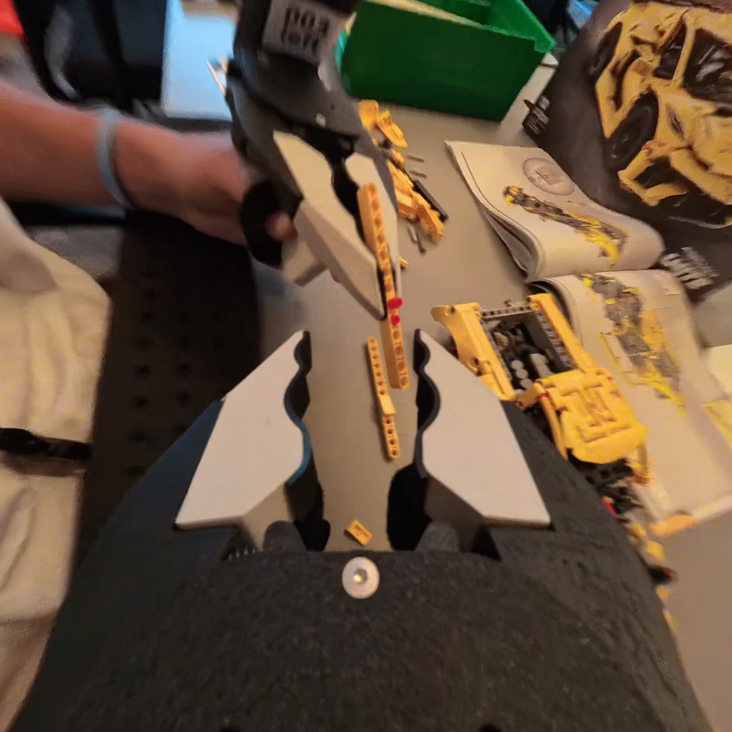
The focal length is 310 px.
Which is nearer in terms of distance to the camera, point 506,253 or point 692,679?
point 692,679

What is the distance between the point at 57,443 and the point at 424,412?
0.195m

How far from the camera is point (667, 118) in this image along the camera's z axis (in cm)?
36.6

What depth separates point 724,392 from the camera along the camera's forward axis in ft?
1.126

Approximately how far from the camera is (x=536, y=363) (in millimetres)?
243

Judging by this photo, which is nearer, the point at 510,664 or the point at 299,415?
the point at 510,664

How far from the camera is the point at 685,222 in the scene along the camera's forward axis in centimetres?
37.3

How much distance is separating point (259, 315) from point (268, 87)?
150mm

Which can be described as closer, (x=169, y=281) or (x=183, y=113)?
(x=169, y=281)

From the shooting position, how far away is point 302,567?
0.166 feet

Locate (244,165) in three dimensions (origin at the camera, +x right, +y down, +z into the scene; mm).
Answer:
(-72, -119, 182)

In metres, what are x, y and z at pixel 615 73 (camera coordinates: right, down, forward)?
(0.323, -0.378, 0.397)

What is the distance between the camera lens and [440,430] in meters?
0.082

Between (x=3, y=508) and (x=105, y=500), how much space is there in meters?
0.038

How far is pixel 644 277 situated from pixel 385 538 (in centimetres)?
41.0

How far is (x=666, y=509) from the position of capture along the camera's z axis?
0.264 metres

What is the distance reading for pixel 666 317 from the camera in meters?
0.350

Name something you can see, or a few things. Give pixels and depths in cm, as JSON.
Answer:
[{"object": "booklet", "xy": [554, 221], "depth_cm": 37.2}]
